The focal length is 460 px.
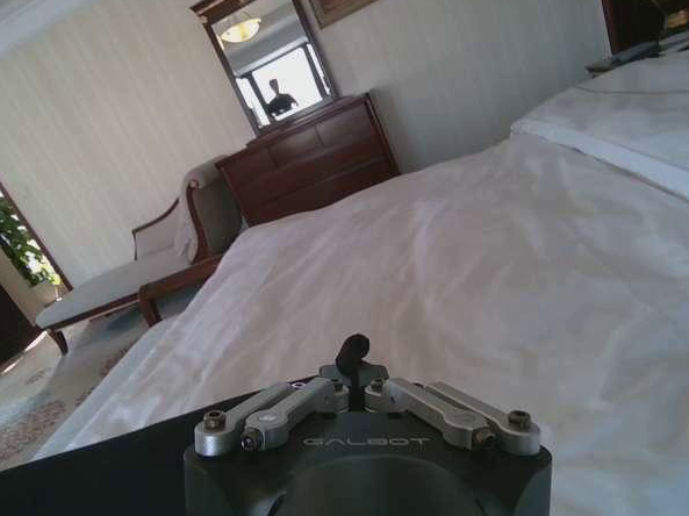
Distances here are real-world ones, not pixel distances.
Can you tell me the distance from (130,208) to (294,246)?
3.118 m

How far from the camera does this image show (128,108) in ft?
11.589

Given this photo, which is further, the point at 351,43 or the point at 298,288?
the point at 351,43

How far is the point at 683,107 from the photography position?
82.5 centimetres

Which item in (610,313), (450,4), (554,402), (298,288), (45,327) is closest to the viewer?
(554,402)

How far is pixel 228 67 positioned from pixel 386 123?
1218 mm

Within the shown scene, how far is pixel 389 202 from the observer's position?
130.9 centimetres

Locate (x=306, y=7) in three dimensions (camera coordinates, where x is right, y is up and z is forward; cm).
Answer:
(-26.5, 172.6, 314.8)

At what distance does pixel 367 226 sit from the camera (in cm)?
117.4

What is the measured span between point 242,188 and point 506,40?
6.773ft

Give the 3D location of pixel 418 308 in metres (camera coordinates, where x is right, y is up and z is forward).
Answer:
(0.115, -0.079, 0.708)

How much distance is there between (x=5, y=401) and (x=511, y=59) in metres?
4.305

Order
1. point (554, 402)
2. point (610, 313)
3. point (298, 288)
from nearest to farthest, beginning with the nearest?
point (554, 402), point (610, 313), point (298, 288)

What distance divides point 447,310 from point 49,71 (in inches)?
158.63

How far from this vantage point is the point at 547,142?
123.8 cm

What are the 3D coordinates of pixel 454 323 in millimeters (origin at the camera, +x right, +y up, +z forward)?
(154, -92, 639)

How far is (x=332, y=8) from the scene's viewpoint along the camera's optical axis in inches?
123.62

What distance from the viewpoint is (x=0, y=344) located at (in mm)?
4187

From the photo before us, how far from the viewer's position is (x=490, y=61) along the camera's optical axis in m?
3.184

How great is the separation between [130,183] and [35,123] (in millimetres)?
890

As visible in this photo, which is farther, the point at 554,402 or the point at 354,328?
the point at 354,328

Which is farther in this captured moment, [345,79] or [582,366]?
[345,79]

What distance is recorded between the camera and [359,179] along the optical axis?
3.074 m
